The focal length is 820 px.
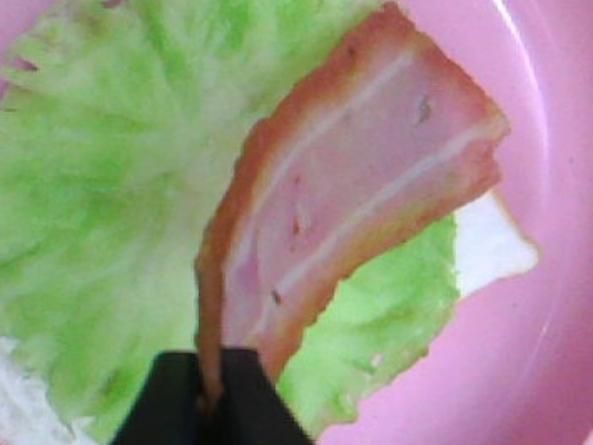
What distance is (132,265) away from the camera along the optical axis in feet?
0.599

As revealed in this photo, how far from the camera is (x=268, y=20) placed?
0.613 ft

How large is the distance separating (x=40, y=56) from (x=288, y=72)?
5.6cm

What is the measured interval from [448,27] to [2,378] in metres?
0.139

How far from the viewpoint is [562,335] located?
8.75 inches

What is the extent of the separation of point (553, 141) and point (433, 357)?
64mm

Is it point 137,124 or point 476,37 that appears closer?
point 137,124

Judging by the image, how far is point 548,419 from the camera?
21.6cm

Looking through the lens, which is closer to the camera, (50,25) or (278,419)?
(278,419)

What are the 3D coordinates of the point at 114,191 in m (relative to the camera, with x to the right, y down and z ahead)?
(-0.041, -0.007, 0.181)

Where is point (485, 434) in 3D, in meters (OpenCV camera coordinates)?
(0.048, 0.054, 0.222)

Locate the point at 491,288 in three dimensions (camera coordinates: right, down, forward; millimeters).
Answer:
(51, 17, 228)

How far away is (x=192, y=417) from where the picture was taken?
0.317 feet

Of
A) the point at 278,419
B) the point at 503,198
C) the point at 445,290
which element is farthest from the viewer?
the point at 503,198

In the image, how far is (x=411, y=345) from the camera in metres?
0.204

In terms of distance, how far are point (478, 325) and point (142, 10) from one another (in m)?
0.121

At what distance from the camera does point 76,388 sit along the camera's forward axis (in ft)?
0.601

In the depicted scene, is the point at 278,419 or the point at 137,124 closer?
the point at 278,419

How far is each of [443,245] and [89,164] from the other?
0.085 meters

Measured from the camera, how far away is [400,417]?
0.223 metres

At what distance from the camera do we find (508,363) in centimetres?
22.6

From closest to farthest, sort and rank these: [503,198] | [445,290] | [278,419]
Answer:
[278,419]
[445,290]
[503,198]
